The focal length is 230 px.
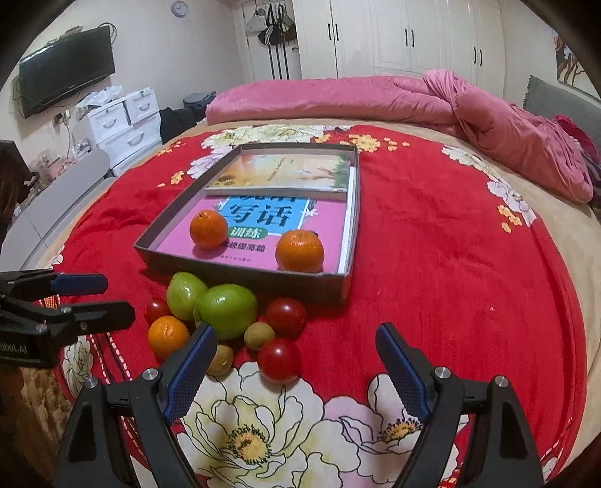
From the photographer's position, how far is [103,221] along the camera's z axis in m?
0.318

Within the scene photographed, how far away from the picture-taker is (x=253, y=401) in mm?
137

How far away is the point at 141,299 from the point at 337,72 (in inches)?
108.48

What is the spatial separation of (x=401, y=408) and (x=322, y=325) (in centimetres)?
8.7

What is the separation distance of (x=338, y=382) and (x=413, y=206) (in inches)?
8.88

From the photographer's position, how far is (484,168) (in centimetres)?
31.7

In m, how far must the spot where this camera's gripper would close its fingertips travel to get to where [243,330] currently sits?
0.056

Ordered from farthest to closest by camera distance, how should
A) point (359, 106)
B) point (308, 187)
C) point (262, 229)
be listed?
point (359, 106) > point (308, 187) > point (262, 229)

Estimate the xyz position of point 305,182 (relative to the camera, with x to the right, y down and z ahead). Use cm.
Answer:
(1.0, -10.9, 30.0)

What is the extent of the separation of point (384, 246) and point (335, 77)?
2655 mm

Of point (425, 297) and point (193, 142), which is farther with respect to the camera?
point (193, 142)

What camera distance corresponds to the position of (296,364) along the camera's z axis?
0.143 metres

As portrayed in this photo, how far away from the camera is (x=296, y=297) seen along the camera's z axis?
0.186 meters

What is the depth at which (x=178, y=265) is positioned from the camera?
0.197 metres

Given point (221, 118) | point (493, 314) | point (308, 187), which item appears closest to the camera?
point (493, 314)

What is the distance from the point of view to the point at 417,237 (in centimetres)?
22.3

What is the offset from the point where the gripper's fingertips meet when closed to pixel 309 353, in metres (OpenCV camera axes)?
(0.007, 0.029, 0.029)

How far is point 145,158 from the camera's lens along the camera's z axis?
56.3 cm

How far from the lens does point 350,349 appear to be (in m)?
0.154

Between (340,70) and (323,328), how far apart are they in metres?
2.742

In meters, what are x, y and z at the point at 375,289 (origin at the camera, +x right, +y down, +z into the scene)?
(0.064, 0.022, 0.186)

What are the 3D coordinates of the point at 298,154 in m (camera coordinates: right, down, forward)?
(0.000, -0.195, 0.384)

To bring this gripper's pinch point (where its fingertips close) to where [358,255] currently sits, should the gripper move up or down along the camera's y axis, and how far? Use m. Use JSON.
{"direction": "up", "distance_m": 0.043}

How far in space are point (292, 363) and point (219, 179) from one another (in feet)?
0.987

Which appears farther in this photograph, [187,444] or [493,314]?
[493,314]

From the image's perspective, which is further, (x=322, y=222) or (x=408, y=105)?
(x=408, y=105)

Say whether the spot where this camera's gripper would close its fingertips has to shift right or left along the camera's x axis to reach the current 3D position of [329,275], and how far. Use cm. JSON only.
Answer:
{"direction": "right", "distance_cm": 2.1}
